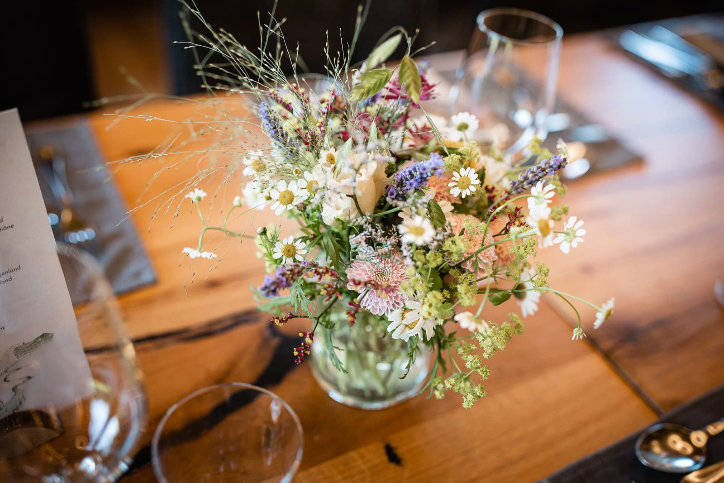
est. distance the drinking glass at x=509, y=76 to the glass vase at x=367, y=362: 35.2 centimetres
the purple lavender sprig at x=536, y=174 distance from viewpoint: 46.5 centimetres
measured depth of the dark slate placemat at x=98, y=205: 68.4 centimetres
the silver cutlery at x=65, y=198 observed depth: 67.5 centimetres
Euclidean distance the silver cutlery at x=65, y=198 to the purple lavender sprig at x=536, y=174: 42.2 centimetres
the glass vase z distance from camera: 55.0 centimetres
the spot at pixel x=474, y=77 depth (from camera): 72.2 centimetres
